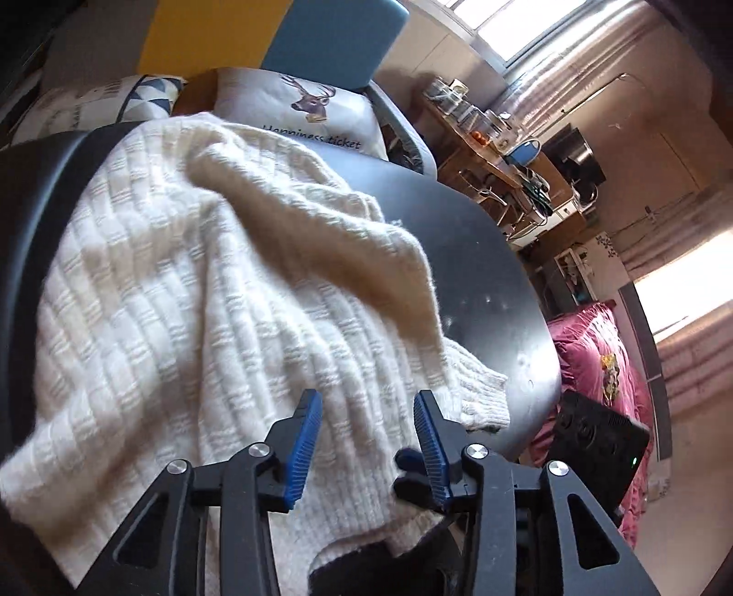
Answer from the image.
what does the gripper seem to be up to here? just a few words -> folding or handling a sweater
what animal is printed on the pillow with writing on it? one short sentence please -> it has a deer's head with antlers printed on it.
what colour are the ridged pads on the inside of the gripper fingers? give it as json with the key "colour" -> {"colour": "blue"}
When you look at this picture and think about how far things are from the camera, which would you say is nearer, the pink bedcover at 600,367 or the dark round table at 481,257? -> I'd say the dark round table.
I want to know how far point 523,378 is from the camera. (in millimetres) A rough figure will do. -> The depth is 450 millimetres.
